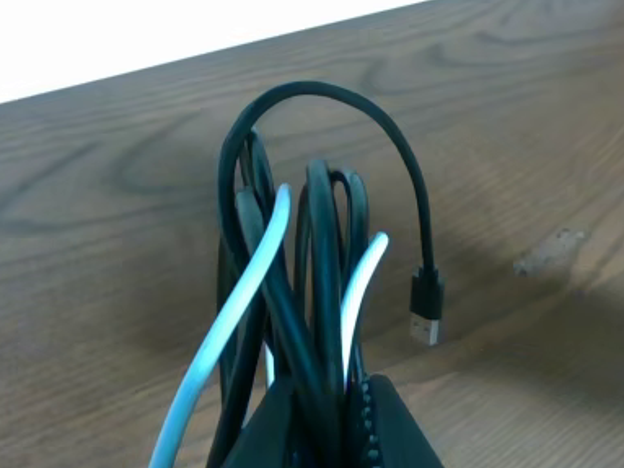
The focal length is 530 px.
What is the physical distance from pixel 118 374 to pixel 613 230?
1.379 ft

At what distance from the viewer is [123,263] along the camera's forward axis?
0.38m

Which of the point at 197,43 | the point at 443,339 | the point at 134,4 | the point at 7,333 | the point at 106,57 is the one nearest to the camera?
the point at 7,333

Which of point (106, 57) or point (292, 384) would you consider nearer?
point (292, 384)

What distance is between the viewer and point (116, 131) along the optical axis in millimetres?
432

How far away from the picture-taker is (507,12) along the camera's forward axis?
0.60 metres

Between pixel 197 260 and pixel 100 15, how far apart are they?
0.20m

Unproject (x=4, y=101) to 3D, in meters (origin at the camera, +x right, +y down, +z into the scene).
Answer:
(-0.247, -0.106, 0.430)

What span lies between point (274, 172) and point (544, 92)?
0.31 m

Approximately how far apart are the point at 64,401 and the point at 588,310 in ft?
1.27

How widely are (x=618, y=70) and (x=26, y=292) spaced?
0.62m

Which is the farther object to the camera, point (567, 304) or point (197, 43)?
point (197, 43)

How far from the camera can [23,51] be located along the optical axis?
1.322 ft

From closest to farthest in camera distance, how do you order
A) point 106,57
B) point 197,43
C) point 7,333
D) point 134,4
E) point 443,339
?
point 7,333, point 443,339, point 134,4, point 106,57, point 197,43

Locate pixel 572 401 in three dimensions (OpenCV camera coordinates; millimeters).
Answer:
(189, 122, 378)

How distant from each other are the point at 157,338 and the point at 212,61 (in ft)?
0.86

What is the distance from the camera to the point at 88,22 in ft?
1.34

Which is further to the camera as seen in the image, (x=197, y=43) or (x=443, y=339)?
(x=197, y=43)

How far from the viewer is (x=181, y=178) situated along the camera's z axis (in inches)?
16.53

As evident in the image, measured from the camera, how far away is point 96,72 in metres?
0.45

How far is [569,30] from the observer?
59.8 cm

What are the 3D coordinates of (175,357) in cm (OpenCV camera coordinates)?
(-8.9, 8.1, 35.3)

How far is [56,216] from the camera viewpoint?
388mm
